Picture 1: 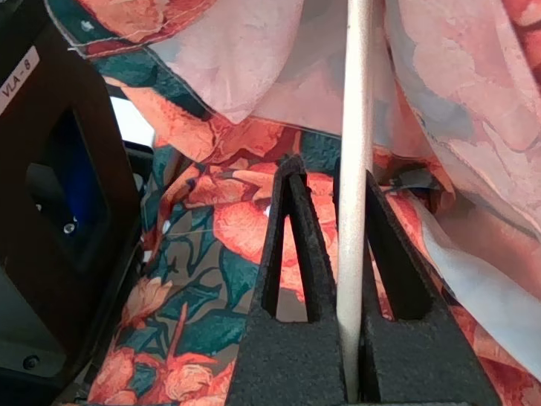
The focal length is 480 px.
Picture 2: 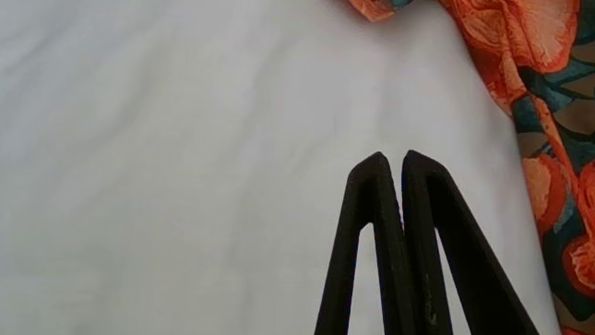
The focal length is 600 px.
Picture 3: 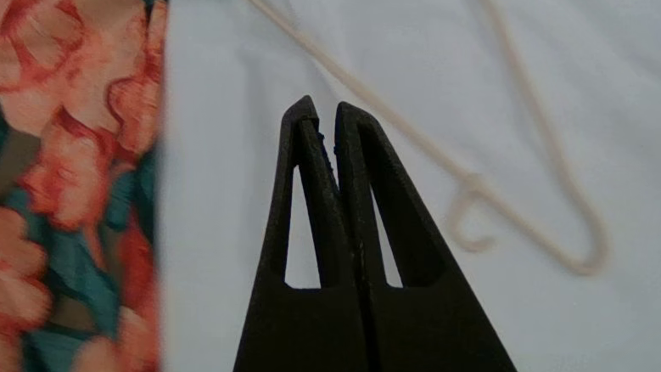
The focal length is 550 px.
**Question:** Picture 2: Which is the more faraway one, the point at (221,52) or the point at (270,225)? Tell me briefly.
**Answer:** The point at (221,52) is farther.

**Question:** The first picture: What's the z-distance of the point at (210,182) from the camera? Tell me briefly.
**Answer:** It's about 0.400m away.

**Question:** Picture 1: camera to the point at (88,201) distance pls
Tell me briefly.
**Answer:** Somewhere near 0.399m.

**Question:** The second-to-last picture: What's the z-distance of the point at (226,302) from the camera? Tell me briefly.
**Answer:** Maybe 0.274m.

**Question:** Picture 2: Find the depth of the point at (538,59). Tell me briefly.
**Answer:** Around 0.304m.

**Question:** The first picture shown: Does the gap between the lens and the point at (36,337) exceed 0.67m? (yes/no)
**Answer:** No.

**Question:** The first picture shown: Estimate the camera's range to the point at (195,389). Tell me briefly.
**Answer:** Approximately 0.315m.

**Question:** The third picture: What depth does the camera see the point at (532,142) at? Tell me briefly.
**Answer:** 0.287m or so.

